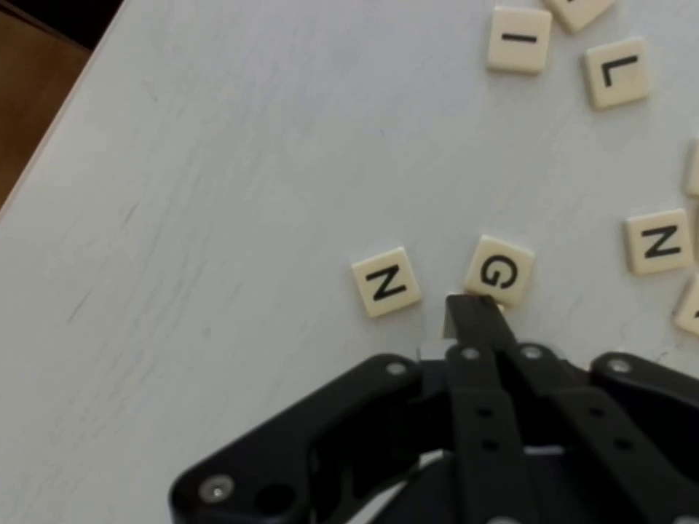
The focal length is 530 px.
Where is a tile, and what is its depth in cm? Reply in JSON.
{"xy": [389, 288], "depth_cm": 17.7}
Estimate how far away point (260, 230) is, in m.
0.178
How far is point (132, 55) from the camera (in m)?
0.175
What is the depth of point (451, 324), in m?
0.153
